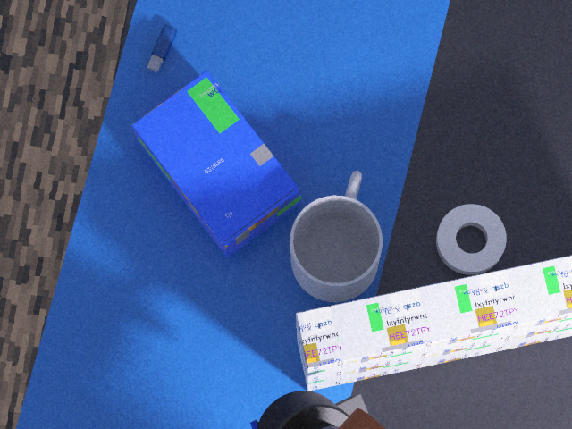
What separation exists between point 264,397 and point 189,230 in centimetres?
18.7

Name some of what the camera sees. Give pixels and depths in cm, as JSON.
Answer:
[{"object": "box", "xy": [217, 164], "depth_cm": 192.4}]

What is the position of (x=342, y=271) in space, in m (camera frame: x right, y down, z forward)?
(0.057, 0.057, 1.962)

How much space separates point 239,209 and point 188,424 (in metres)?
0.221

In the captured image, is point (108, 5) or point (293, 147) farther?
point (108, 5)

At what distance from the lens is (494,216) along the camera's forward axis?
1.956 meters

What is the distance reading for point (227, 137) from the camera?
1929 millimetres

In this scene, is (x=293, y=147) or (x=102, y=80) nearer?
(x=293, y=147)

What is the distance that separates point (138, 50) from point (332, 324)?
1.373 ft

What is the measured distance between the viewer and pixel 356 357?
1754mm

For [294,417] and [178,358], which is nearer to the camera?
[294,417]

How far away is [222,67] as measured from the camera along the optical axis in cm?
200.9

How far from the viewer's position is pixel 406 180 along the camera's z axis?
198.4 cm

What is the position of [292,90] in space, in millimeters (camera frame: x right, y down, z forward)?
(7, -128, 2003)

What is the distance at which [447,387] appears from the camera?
1.943 m

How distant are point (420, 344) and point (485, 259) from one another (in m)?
0.220

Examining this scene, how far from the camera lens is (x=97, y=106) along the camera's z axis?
2842mm

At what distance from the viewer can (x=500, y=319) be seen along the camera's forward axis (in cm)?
175.9
